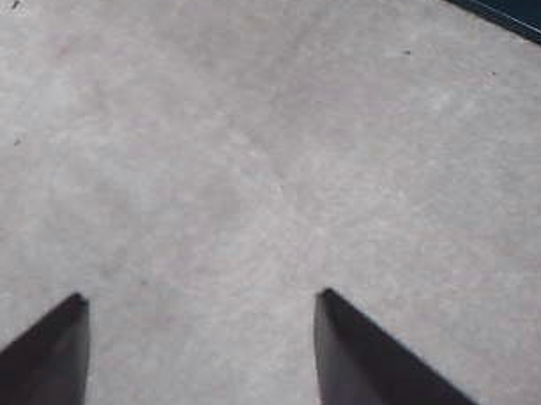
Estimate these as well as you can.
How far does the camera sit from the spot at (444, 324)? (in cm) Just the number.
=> 29.7
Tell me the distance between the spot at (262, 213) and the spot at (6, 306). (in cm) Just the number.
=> 11.9
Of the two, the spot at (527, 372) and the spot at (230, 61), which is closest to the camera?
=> spot at (527, 372)
